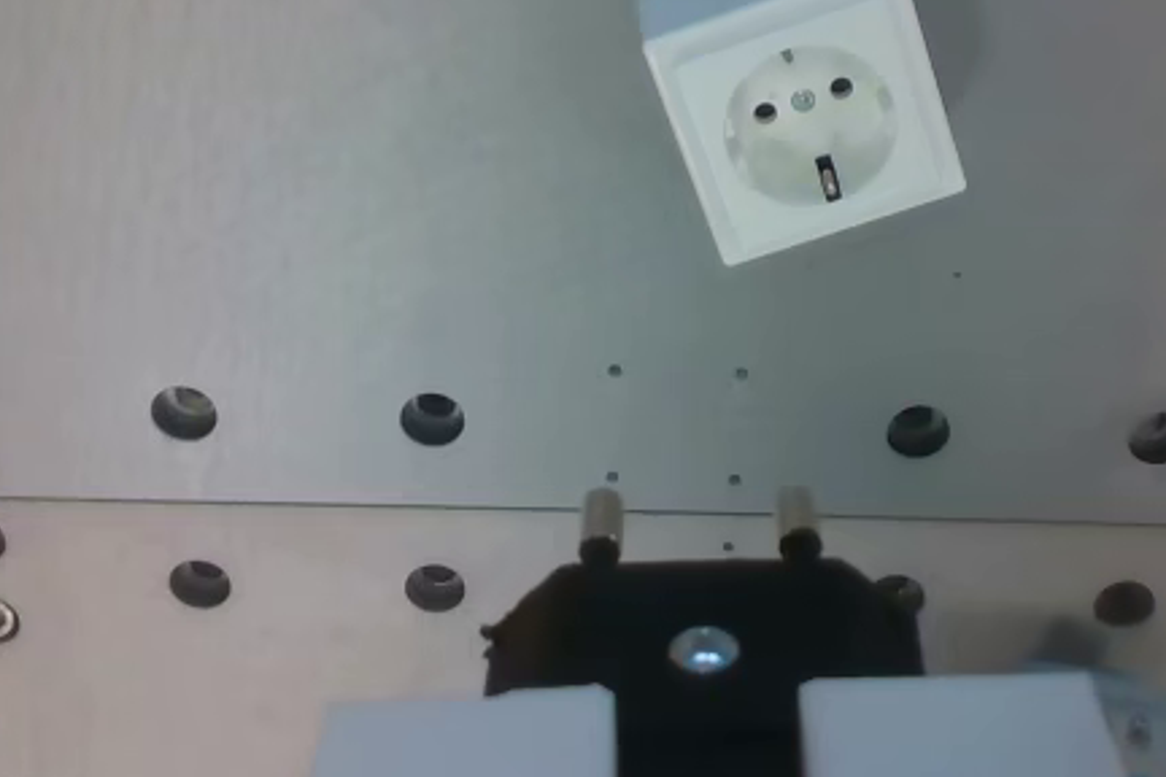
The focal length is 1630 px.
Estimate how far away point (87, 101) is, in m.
0.422
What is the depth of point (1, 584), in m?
0.496
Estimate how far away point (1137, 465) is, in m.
0.479
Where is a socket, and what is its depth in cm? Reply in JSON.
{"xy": [784, 41], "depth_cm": 36.3}
